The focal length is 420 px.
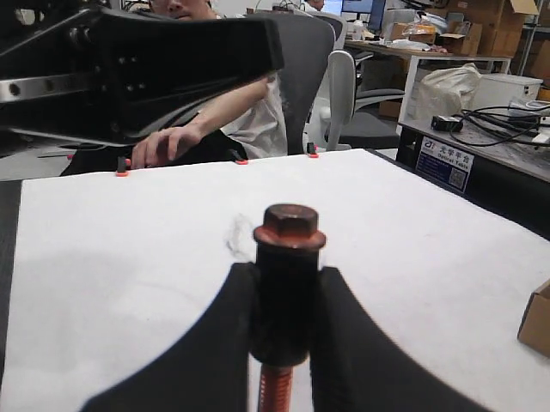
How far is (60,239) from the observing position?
46.1 cm

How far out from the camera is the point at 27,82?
16.0 cm

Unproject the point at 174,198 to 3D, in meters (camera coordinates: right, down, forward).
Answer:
(-0.148, 0.014, 0.573)

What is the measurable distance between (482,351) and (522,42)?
320.3cm

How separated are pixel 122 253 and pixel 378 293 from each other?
0.266m

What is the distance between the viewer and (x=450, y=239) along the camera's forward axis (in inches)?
20.10

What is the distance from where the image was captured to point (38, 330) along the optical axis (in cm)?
33.4

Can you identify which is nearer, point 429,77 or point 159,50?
point 159,50

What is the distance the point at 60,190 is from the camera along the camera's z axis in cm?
57.7

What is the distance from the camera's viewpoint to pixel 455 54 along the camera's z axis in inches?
101.44

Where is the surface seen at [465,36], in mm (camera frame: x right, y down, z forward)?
(1107, -922, 2549)

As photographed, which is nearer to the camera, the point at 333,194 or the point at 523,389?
the point at 523,389

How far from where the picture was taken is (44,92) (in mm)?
164

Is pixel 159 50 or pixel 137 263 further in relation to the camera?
pixel 137 263

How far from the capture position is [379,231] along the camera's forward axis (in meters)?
0.518

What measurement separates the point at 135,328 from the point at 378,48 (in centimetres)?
276.5

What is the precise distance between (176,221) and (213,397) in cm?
46.6
